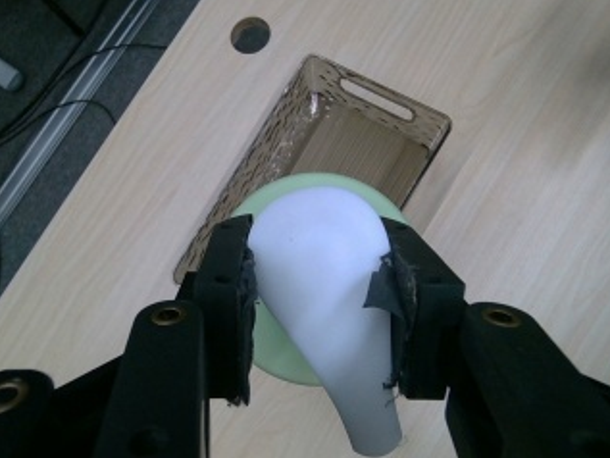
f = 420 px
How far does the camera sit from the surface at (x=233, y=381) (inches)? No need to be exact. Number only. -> 3
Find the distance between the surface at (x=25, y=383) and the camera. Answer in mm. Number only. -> 56
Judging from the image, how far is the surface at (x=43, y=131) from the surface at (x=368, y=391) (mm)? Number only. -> 1418
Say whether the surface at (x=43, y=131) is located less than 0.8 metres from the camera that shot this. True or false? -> False.
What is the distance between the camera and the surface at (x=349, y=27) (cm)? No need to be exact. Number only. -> 50
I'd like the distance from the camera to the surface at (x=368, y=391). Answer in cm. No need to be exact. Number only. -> 9
